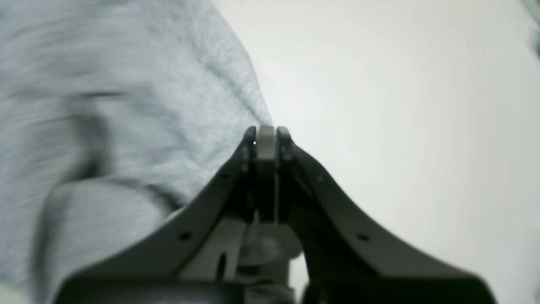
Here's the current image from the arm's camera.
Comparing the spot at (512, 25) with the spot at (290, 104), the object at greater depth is the spot at (512, 25).
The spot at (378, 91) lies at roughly 27.9 centimetres from the camera.
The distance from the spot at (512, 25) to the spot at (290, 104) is 36.1 centimetres.
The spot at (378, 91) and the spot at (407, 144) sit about 7.6 centimetres from each other.
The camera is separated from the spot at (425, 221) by 29.1 centimetres.
